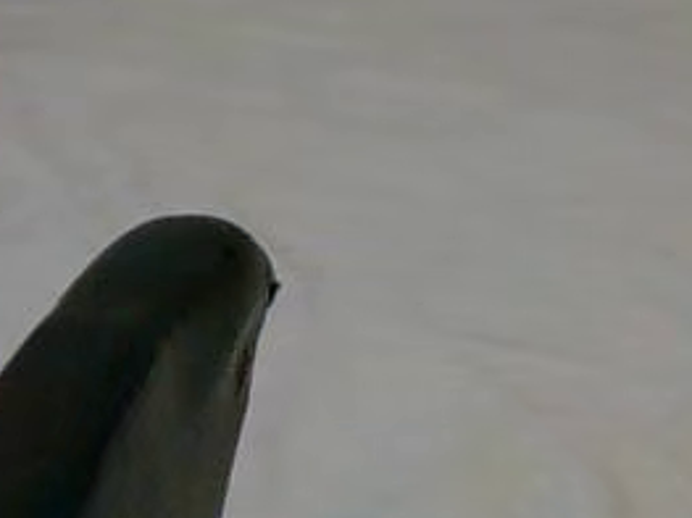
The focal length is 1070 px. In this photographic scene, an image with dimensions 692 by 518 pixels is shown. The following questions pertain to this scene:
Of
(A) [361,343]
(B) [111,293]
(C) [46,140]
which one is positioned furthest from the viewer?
(C) [46,140]

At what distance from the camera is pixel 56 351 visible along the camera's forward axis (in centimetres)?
7.8

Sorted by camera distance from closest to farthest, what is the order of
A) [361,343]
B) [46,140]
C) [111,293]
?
[111,293]
[361,343]
[46,140]

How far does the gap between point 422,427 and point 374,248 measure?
0.377ft

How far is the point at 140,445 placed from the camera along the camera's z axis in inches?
2.88

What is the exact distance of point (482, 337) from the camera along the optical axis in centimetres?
41.4

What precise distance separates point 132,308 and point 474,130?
0.488 metres

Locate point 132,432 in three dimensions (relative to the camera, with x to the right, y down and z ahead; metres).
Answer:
(-0.013, 0.011, 0.072)

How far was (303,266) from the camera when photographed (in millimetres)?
463

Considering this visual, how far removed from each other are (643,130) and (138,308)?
1.638 feet

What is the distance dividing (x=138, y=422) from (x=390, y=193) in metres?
0.440

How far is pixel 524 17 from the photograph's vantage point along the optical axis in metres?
0.685

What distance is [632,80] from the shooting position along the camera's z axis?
597mm

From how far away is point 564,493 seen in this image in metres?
0.346

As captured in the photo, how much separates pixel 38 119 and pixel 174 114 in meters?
0.072

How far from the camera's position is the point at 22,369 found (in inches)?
3.04

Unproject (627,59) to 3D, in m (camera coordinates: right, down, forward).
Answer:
(0.167, -0.119, 0.621)

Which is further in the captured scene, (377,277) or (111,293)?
(377,277)

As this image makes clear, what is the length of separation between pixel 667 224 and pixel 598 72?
0.549 ft

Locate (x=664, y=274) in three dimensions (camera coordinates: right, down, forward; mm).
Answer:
(132, 7, 439)

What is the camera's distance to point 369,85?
613mm
